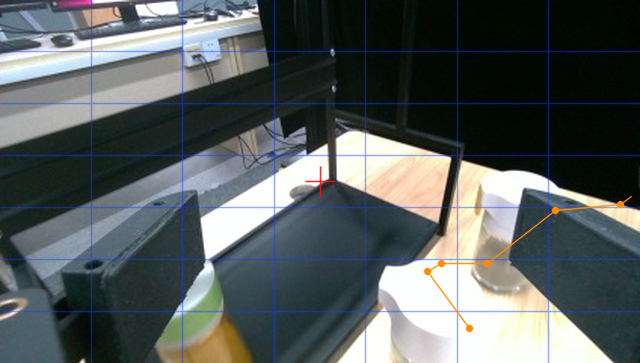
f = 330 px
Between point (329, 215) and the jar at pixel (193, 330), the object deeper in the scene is point (329, 215).
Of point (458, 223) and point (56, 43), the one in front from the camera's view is point (458, 223).
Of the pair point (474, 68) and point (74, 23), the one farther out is point (74, 23).
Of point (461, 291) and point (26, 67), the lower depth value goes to point (461, 291).
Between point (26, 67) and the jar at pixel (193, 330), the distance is 1320 mm.
